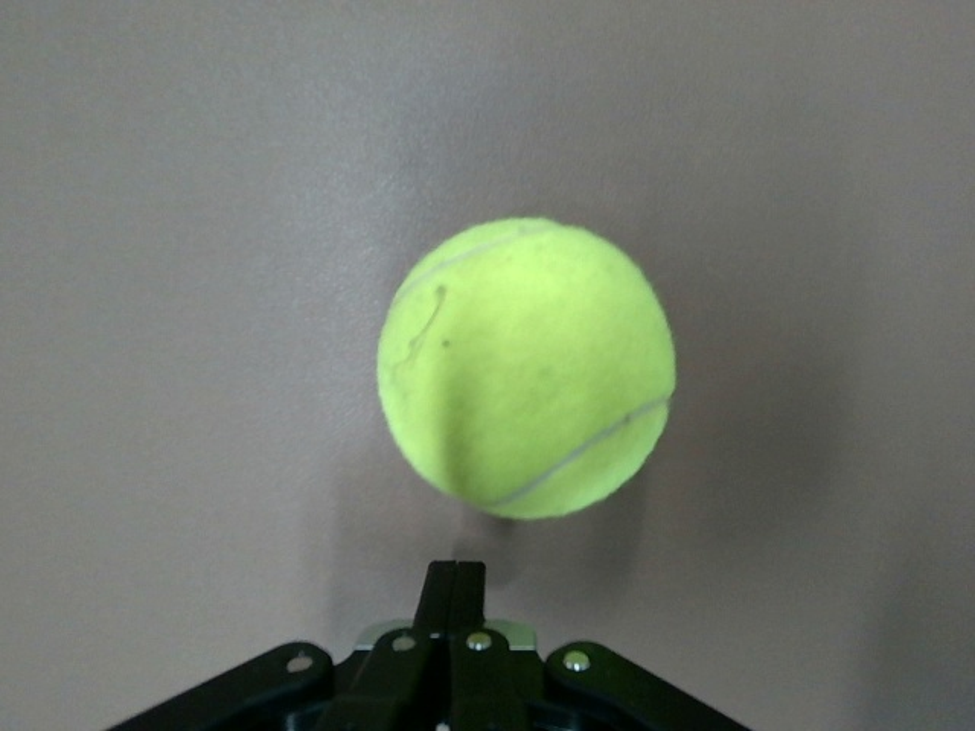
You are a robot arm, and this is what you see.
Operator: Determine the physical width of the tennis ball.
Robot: 2.5 inches.
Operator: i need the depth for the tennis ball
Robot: 4.5 inches.
